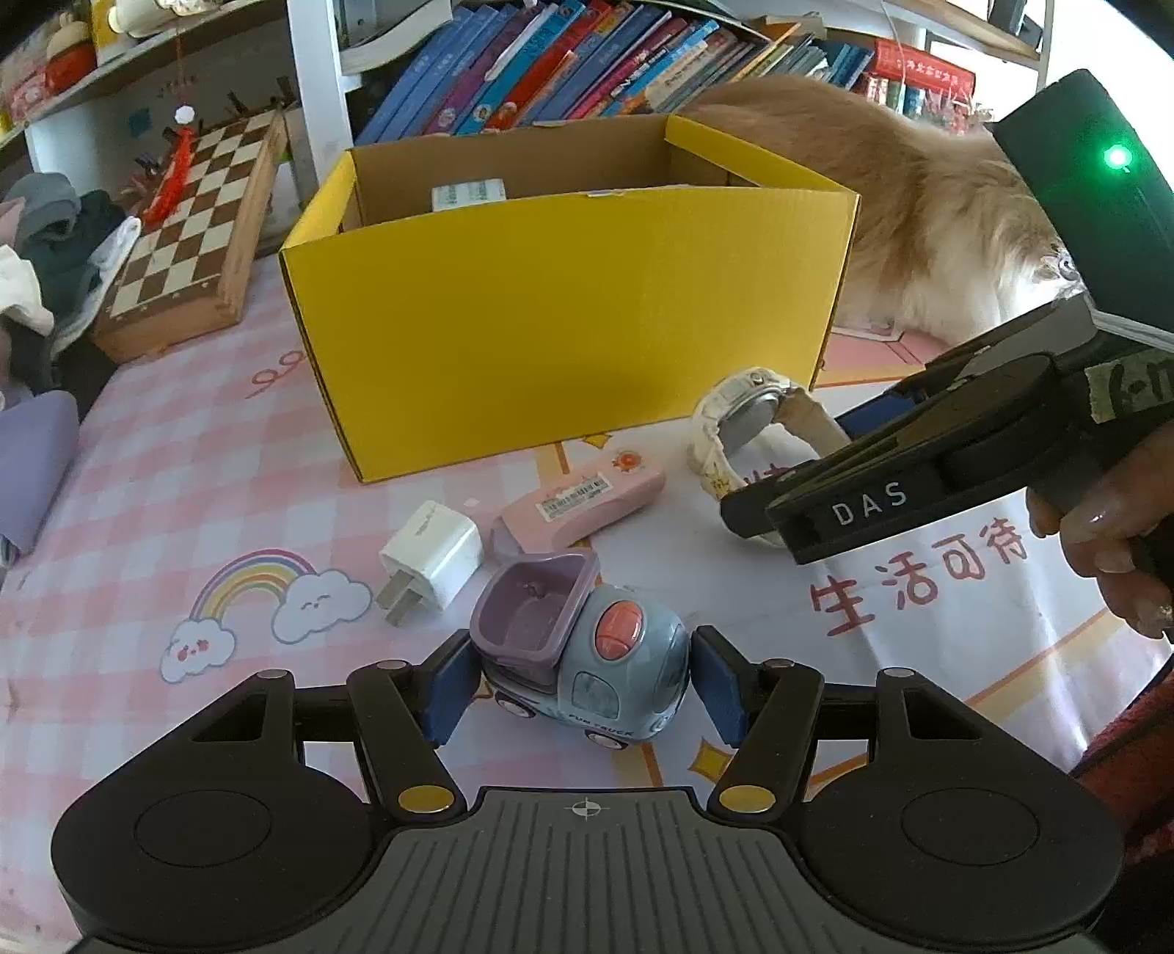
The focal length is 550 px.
Which is physically smaller: the white charger, or the cardboard box near x=580, y=306?
Answer: white charger
Relative to the chessboard near x=181, y=282, how far left/right, up/down and forward/back is the cardboard box near x=580, y=306, using the camera's directions? (in inches) Count right and down and forward as positive.
Answer: 12.6, 3.9, -4.5
Given that the white charger won't move, must the chessboard near x=181, y=282 go left or right to reach it?
Answer: right
Vertically in the image, from the cardboard box near x=580, y=306 to the white charger: up or down?
Answer: down
which direction in depth does the chessboard near x=181, y=282 travel to get to the white charger: farther from the camera or closer to it?
Answer: closer
